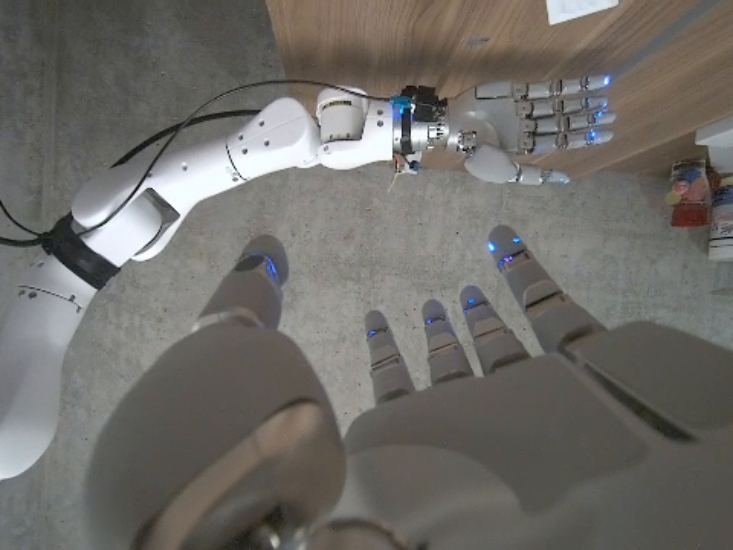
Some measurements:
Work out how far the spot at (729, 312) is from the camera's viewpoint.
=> I'd estimate 101.1 centimeters.
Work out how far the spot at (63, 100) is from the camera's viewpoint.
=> I'd estimate 87.9 centimeters.
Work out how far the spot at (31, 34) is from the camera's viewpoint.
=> I'd estimate 87.3 centimeters.
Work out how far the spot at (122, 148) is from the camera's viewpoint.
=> I'd estimate 89.1 centimeters.
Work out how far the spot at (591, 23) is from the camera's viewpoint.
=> I'd estimate 40.4 centimeters.
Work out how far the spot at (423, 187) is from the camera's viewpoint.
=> I'd estimate 94.2 centimeters.
